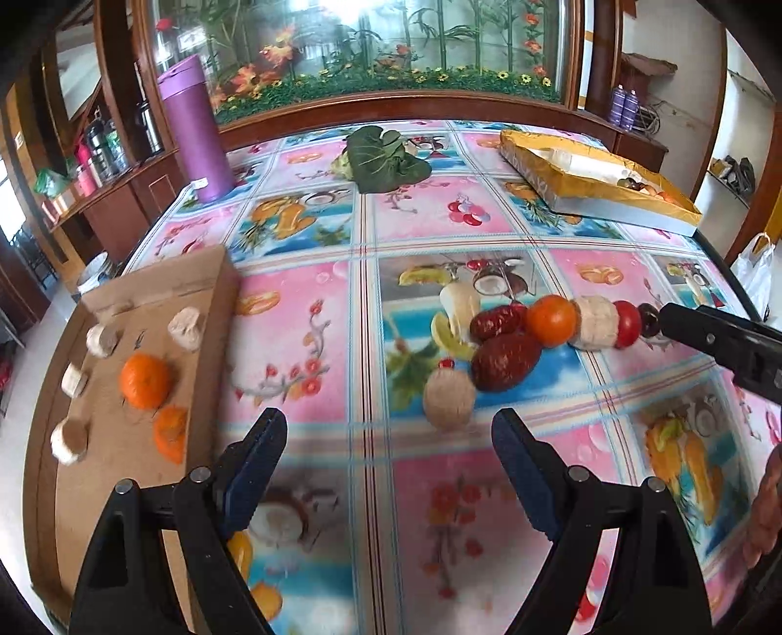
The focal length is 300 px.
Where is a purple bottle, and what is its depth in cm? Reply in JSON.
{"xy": [196, 130], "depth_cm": 26.3}
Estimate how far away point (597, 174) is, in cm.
34.5
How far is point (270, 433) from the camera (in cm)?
9.6
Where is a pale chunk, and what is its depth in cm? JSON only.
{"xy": [448, 398], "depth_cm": 13.8}
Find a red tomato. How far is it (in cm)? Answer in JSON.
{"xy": [627, 324], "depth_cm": 15.0}
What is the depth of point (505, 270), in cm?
21.3
